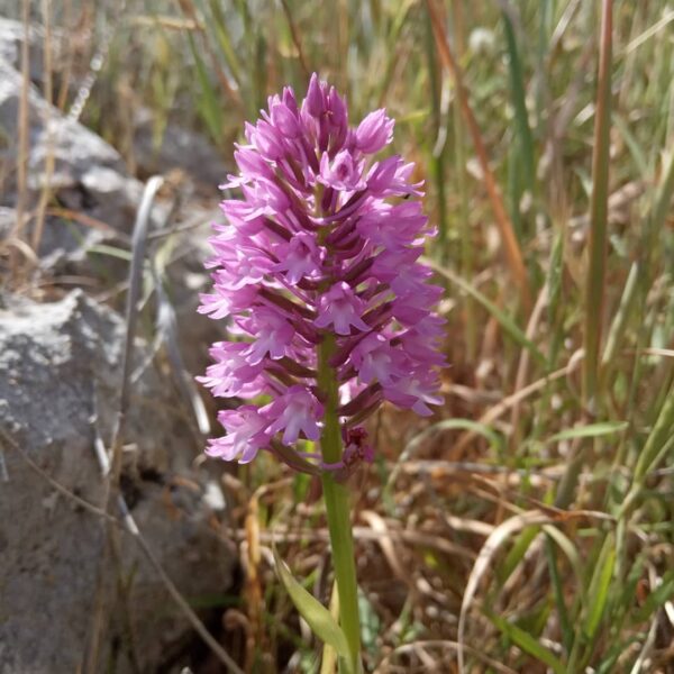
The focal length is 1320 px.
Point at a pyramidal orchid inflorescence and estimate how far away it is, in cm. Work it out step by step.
Position in the image: (320, 283)
Edges: (310, 462), (327, 88)
Span in the image = sqrt((327 - 310)**2 + (462 - 88)**2) = 374 px
Real span ~ 7.3 cm
Depth = focal length * real span / span in the image = 1320 * 7.3 / 374 = 25.8 cm
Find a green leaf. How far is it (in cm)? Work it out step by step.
Position in the image: (490, 308)
Edges: (426, 257), (546, 361)
Span in the image = sqrt((546 - 426)**2 + (361 - 257)**2) = 159 px
Real span ~ 4.0 cm
Depth = focal length * real span / span in the image = 1320 * 4.0 / 159 = 33.2 cm
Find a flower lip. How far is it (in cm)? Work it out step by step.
Position in the image: (340, 310)
Edges: (327, 292), (365, 331)
Span in the image = sqrt((365 - 327)**2 + (331 - 292)**2) = 54 px
Real span ~ 1.0 cm
Depth = focal length * real span / span in the image = 1320 * 1.0 / 54 = 24.4 cm
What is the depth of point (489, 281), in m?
0.441
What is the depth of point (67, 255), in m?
0.414
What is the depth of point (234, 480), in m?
0.377
